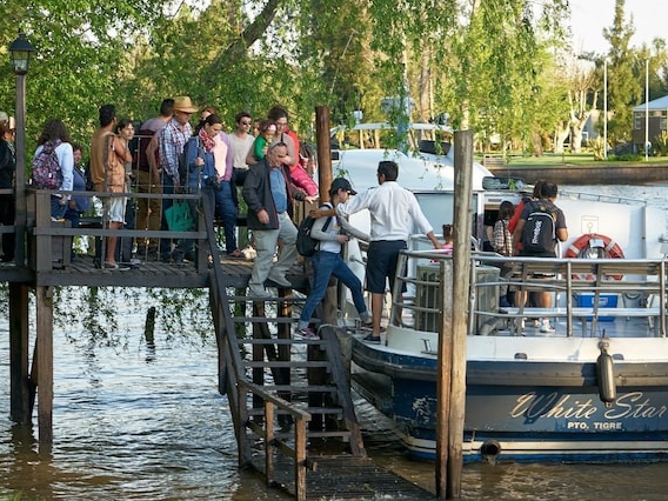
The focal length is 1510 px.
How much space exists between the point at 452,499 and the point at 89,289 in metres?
11.8

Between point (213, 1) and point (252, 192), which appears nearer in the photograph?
point (252, 192)

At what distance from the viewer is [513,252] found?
17306 mm

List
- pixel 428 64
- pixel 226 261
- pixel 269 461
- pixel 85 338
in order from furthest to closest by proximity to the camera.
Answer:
pixel 85 338
pixel 428 64
pixel 226 261
pixel 269 461

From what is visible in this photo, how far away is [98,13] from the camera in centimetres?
2144

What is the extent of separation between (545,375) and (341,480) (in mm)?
2316

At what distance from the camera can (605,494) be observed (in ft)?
50.1

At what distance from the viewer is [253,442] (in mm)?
16791

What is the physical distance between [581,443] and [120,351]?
36.0 feet

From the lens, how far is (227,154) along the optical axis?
17.9m

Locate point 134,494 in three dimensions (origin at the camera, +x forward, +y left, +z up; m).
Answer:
(15.18, 2.00, -2.44)

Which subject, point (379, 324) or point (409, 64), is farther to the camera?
point (409, 64)

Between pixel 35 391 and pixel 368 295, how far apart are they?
175 inches

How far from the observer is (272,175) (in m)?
16.8

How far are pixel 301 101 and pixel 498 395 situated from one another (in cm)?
706

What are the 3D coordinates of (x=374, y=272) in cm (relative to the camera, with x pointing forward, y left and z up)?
(1645, -44, -24)

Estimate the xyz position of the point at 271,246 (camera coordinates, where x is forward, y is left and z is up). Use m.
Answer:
(16.84, 0.70, 0.05)

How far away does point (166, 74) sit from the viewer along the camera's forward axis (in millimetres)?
21829

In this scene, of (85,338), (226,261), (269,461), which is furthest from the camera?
(85,338)

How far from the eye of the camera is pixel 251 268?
17.6 m

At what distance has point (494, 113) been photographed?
2217cm

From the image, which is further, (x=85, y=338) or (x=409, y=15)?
(x=85, y=338)

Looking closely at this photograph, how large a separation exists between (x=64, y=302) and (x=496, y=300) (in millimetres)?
14446
